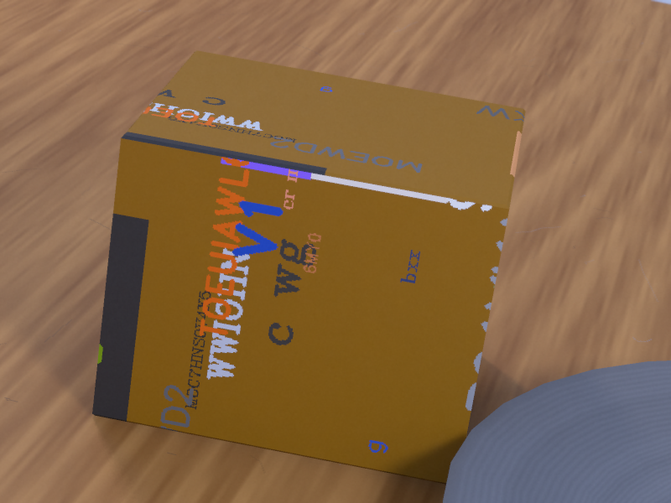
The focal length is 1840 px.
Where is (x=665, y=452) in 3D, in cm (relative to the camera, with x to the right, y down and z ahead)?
(9.6, 5.8, 53.4)

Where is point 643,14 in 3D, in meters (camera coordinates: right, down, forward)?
(0.183, -0.140, 1.092)

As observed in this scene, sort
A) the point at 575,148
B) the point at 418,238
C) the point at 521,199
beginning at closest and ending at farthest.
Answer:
the point at 418,238 → the point at 521,199 → the point at 575,148

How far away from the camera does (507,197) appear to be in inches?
19.44

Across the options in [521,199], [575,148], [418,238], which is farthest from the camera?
[575,148]

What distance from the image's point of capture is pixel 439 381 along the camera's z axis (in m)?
0.51

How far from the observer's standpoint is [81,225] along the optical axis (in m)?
0.66

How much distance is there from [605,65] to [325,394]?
19.60 inches

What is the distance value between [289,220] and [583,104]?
16.75 inches

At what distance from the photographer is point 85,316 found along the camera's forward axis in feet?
1.93

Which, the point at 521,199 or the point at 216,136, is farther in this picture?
the point at 521,199

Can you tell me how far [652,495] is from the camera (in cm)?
51.6

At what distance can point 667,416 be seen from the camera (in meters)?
0.55

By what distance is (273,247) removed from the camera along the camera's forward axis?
50.1 cm

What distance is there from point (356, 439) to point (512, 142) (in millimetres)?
99

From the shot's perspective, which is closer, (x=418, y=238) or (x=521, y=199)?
(x=418, y=238)

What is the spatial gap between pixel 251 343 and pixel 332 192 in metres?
0.05

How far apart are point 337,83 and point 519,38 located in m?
0.45

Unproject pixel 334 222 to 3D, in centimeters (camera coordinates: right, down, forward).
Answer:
(0.0, -0.8, 49.6)

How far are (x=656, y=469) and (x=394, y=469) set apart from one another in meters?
0.07

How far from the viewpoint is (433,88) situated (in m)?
0.89

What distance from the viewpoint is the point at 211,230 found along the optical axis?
1.647 ft
